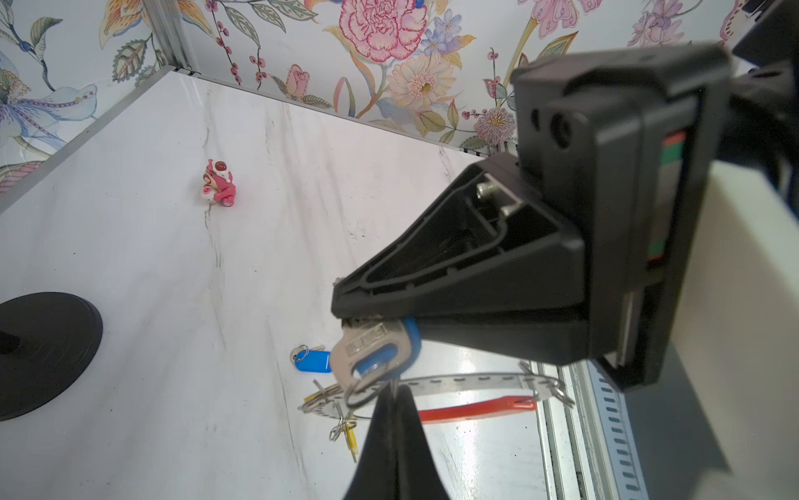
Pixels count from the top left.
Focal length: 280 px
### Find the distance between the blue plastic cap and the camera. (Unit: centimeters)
8.8 centimetres

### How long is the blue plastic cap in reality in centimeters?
3.0 centimetres

